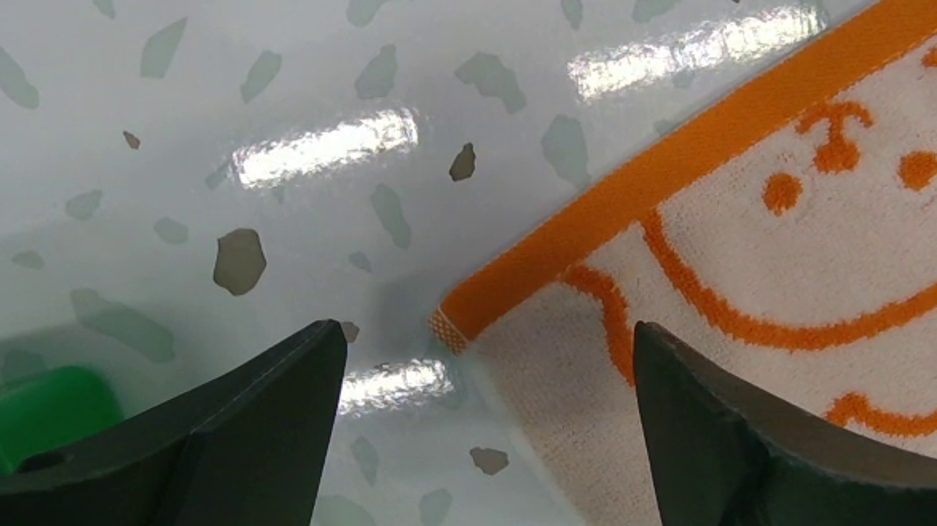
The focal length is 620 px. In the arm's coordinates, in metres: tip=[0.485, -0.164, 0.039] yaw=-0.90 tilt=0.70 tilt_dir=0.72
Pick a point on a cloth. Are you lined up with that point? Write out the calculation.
Cloth: pixel (819, 230)
Spot straight below the gripper: (492, 309)
Gap right in the image ≈ 0.088 m
Gap up in the image ≈ 0.022 m
Image right, in the arm's axes = (cos(yaw), sin(yaw)) = (cos(-0.90), sin(-0.90)) = (0.622, -0.783)
Image up, in the arm's axes = (-sin(yaw), cos(yaw)) = (0.783, 0.622)
Move = gap right · image right + gap up · image up = 0.088 · (0.622, -0.783) + 0.022 · (0.783, 0.622) = (0.072, -0.055) m
Target = tip + move = (0.485, -0.164) + (0.072, -0.055) = (0.557, -0.219) m
Length of the move = √(0.072² + (-0.055)²) = 0.091 m
Lined up (within 0.02 m)? 0.091 ≥ 0.02, so no
